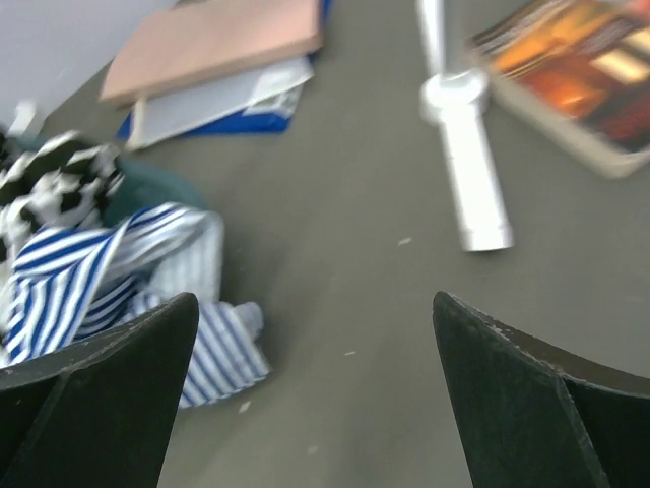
Give me the depth of the spot at pixel [65, 371].
A) 7.7 centimeters
B) 15.4 centimeters
=> A) 7.7 centimeters
Which sits closer to the camera, the spot at pixel [388, 176] or the spot at pixel [475, 189], in this frame?
A) the spot at pixel [388, 176]
B) the spot at pixel [475, 189]
=> B) the spot at pixel [475, 189]
Estimate the extra distance from the camera to the spot at pixel [59, 65] compared with the spot at pixel [472, 411].
A) 27.7 centimeters
B) 53.6 centimeters
=> B) 53.6 centimeters
